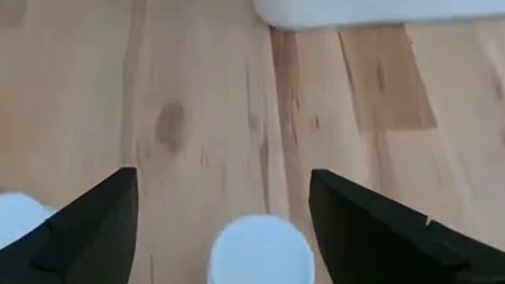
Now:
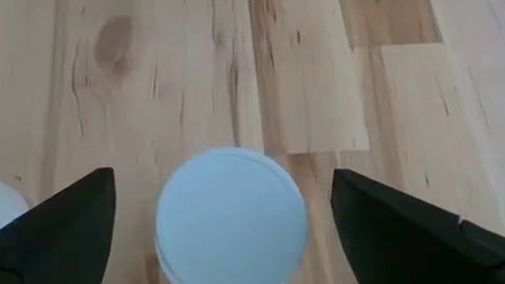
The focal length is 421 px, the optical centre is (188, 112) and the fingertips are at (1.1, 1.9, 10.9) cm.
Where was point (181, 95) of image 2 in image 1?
[223, 169]
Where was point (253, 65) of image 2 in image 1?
[280, 145]
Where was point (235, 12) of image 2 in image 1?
[266, 101]
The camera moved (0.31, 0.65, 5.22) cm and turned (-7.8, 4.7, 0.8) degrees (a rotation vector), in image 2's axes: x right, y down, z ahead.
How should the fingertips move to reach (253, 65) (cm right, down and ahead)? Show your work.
Match in image 1: (280, 145)
Lens distortion: small
With the camera's turn undone = (280, 145) rotated by (7.8, -4.7, -0.8) degrees = (244, 86)
Parallax in y = 86 - 65 = 21 px
Pixels from centre = 86 - 112 = -26 px
Depth = (focal length * move down - pixels from centre * move ahead) / parallax = (421 * 0.65 - (-26) * 5.22) / 21 = (273.65 - (-135.72)) / 21 = 409.37 / 21 = 19.5 cm
Right of the camera = (x - centre x) * depth / focal length = (253 - 188) * 19.5 / 421 = 3.0 cm
Down from the camera = (y - centre y) * depth / focal length = (65 - 112) * 19.5 / 421 = -2.2 cm
Offset = (right, down, depth) - fingertips = (3.0, -2.2, 19.5) - (1.1, 1.9, 10.9) = (1.9, -4.1, 8.6) cm
Is that point where the fingertips would close? no
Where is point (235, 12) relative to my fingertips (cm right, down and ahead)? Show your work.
Match in image 1: (266, 101)
Lens distortion: small
With the camera's turn undone = (266, 101) rotated by (7.8, -4.7, -0.8) degrees = (231, 43)
Parallax in y = 43 - 12 = 31 px
Pixels from centre = 43 - 112 = -69 px
Depth = (focal length * move down - pixels from centre * move ahead) / parallax = (421 * 0.65 - (-69) * 5.22) / 31 = (273.65 - (-360.18)) / 31 = 633.83 / 31 = 20.4 cm
Right of the camera = (x - centre x) * depth / focal length = (235 - 188) * 20.4 / 421 = 2.3 cm
Down from the camera = (y - centre y) * depth / focal length = (12 - 112) * 20.4 / 421 = -4.8 cm
Offset = (right, down, depth) - fingertips = (2.3, -4.8, 20.4) - (1.1, 1.9, 10.9) = (1.2, -6.7, 9.5) cm
Is that point where the fingertips would close? no
